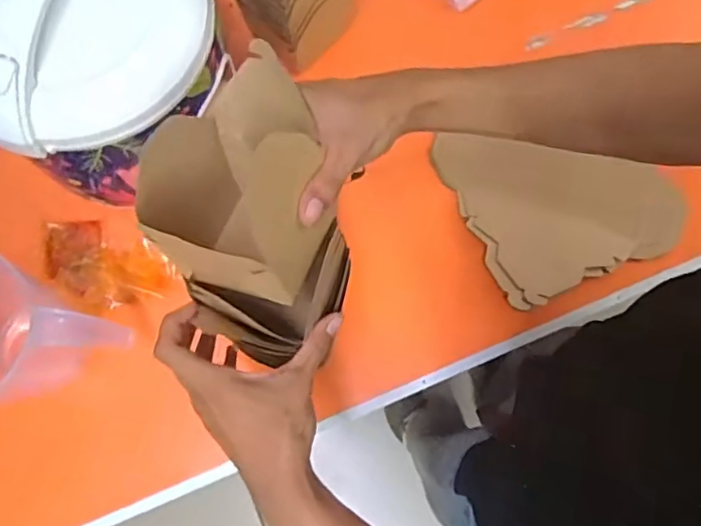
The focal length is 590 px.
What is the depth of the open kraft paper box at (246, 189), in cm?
42.4
